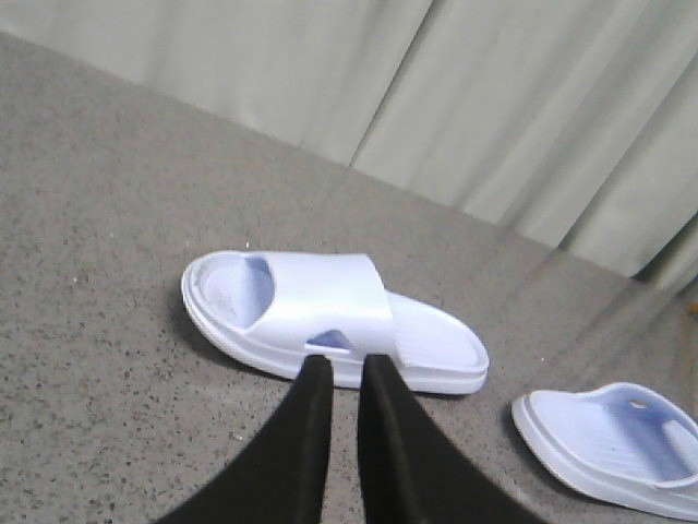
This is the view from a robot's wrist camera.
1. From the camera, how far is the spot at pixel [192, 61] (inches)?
23.5
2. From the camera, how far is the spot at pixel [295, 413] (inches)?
3.4
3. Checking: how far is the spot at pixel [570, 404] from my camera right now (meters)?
0.428
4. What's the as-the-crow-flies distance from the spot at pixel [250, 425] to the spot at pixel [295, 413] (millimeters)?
220
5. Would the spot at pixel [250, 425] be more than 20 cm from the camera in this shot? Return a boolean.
true
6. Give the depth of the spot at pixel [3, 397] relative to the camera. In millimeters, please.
237
